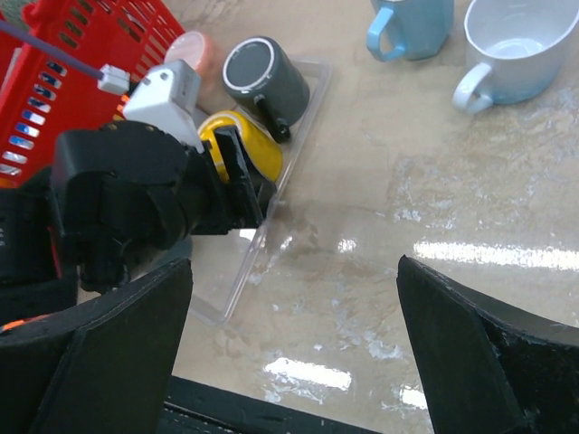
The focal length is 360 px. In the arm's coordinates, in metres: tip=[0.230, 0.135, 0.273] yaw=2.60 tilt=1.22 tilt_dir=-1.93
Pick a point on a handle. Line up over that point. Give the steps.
Handle: pixel (463, 101)
Where the gripper would land: (406, 306)
Error right in the image ≈ 0.082 m
Error up in the image ≈ 0.173 m
Image right, in the arm's axes = (cos(yaw), sin(yaw)) = (cos(2.60), sin(2.60)) = (-0.857, 0.516)
Image up, in the arm's axes = (-sin(yaw), cos(yaw)) = (-0.516, -0.857)
Move = error right × image right + error up × image up = 0.082 × (-0.857, 0.516) + 0.173 × (-0.516, -0.857) = (-0.160, -0.106) m
Goal = tip + move = (0.230, 0.135) + (-0.160, -0.106) = (0.070, 0.029) m
Length of the move = √((-0.160)² + (-0.106)²) = 0.192 m
Lined up already (within 0.02 m)? 0.192 ≥ 0.02, so no
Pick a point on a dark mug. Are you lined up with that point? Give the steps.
Dark mug: pixel (262, 80)
Where the gripper would land: (406, 306)
Error right in the image ≈ -0.119 m
Error up in the image ≈ 0.250 m
Image right, in the arm's axes = (cos(yaw), sin(yaw)) = (cos(2.60), sin(2.60)) = (-0.857, 0.516)
Image up, in the arm's axes = (-sin(yaw), cos(yaw)) = (-0.516, -0.857)
Move = error right × image right + error up × image up = -0.119 × (-0.857, 0.516) + 0.250 × (-0.516, -0.857) = (-0.027, -0.276) m
Goal = tip + move = (0.230, 0.135) + (-0.027, -0.276) = (0.203, -0.141) m
Length of the move = √((-0.027)² + (-0.276)²) = 0.277 m
Lined up (within 0.02 m)? 0.277 ≥ 0.02, so no
